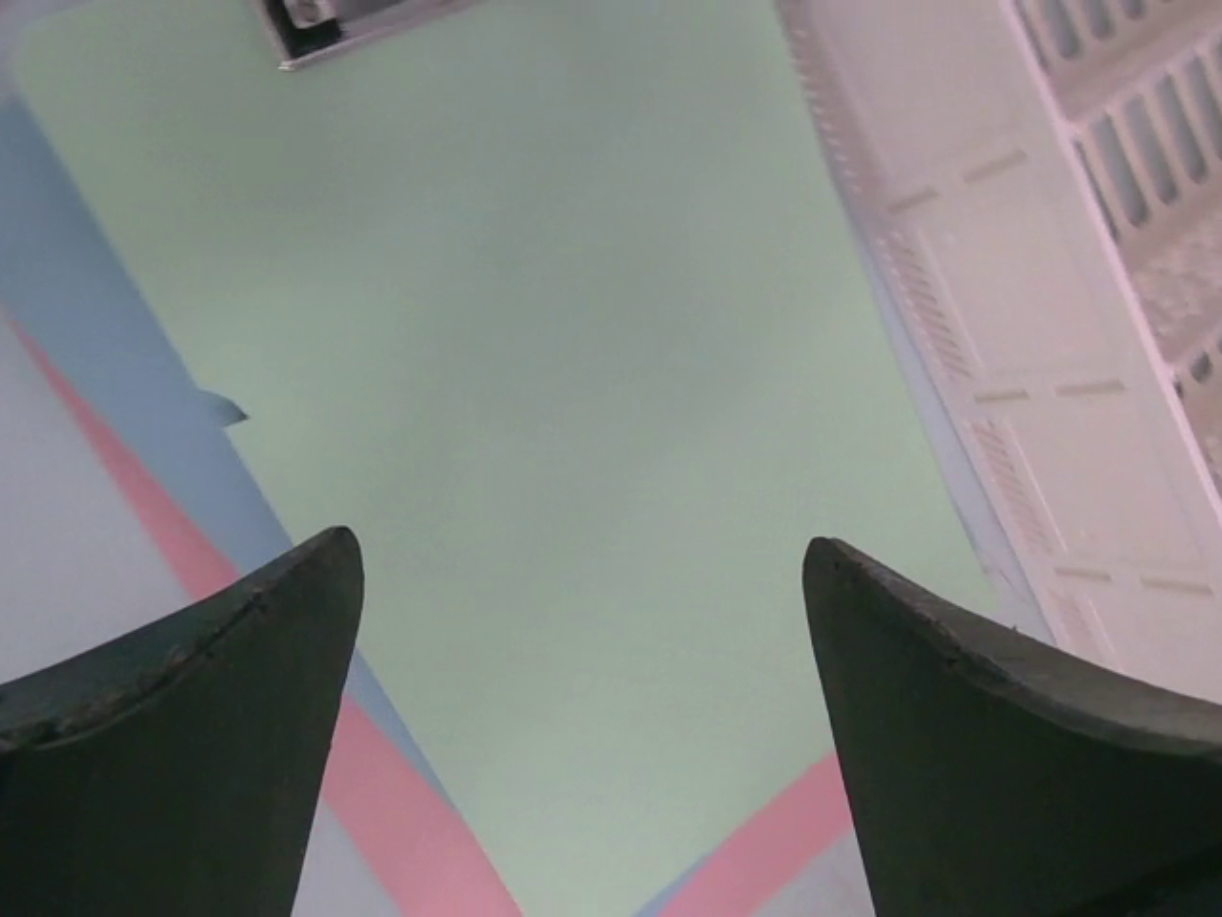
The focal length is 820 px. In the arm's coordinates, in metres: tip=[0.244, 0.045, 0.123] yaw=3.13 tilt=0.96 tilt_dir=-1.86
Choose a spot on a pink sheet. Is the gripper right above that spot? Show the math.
Pink sheet: at (737, 845)
Where the gripper would land: (453, 528)
Error right in the image ≈ 0.102 m
Error up in the image ≈ -0.116 m
Image right, in the arm's axes = (cos(yaw), sin(yaw)) = (cos(3.13), sin(3.13)) = (-1.000, 0.012)
Image up, in the arm's axes = (-sin(yaw), cos(yaw)) = (-0.012, -1.000)
Move = error right * image right + error up * image up = 0.102 * (-1.000, 0.012) + (-0.116) * (-0.012, -1.000) = (-0.101, 0.117) m
Target = tip + move = (0.244, 0.045) + (-0.101, 0.117) = (0.143, 0.162) m
Distance to move = sqrt((-0.101)^2 + 0.117^2) = 0.155 m
Lined up (within 0.02 m)? 0.155 >= 0.02, so no
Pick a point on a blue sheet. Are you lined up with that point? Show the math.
Blue sheet: at (4, 209)
Where the gripper would land: (453, 528)
Error right in the image ≈ -0.119 m
Error up in the image ≈ 0.088 m
Image right, in the arm's axes = (cos(yaw), sin(yaw)) = (cos(3.13), sin(3.13)) = (-1.000, 0.012)
Image up, in the arm's axes = (-sin(yaw), cos(yaw)) = (-0.012, -1.000)
Move = error right * image right + error up * image up = -0.119 * (-1.000, 0.012) + 0.088 * (-0.012, -1.000) = (0.118, -0.089) m
Target = tip + move = (0.244, 0.045) + (0.118, -0.089) = (0.362, -0.044) m
Distance to move = sqrt(0.118^2 + (-0.089)^2) = 0.148 m
Lined up (within 0.02 m)? 0.148 >= 0.02, so no
